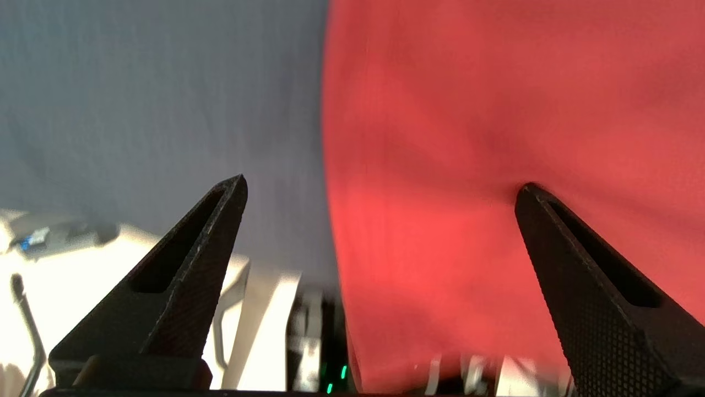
| distance between the point at (175,165) and the red cloth at (468,111) | 11.3 centimeters. |
| viewer distance to the red cloth at (468,111) | 12.2 centimeters. |
| camera range to the slate-blue sheet at (138,82) | 12.9 centimeters. |
| camera depth of the point at (439,121) | 12.4 centimeters. |
| the point at (430,314) minus the point at (663,369) depth | 10.7 centimeters. |
